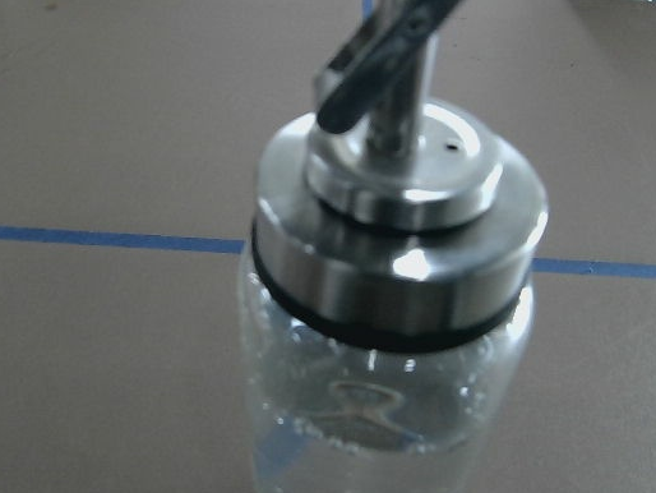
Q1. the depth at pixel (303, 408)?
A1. In this image, the depth of pixel (303, 408) is roughly 4.4 inches.

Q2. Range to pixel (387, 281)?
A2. The distance from the camera to pixel (387, 281) is 3.5 inches.

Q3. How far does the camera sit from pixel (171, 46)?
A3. The camera sees pixel (171, 46) at a depth of 18.9 inches.

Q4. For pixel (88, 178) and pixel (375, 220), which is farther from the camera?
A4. Seen from the camera, of pixel (88, 178) and pixel (375, 220) the further one is pixel (88, 178).

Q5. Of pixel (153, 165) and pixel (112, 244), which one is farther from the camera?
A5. Comparing pixel (112, 244) with pixel (153, 165), the object at greater depth is pixel (153, 165).

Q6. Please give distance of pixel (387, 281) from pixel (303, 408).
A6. In the real scene, pixel (387, 281) and pixel (303, 408) are separated by 1.4 inches, point to point.

